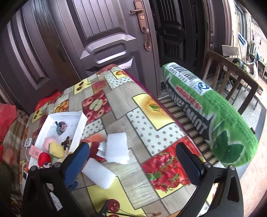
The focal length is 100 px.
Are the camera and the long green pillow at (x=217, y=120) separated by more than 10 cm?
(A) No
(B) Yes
(B) Yes
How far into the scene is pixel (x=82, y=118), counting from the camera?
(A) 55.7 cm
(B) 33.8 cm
(B) 33.8 cm
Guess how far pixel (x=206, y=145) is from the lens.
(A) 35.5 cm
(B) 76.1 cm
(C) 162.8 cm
(A) 35.5 cm
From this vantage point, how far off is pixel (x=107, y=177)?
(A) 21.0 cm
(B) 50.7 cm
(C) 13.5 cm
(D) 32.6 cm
(A) 21.0 cm
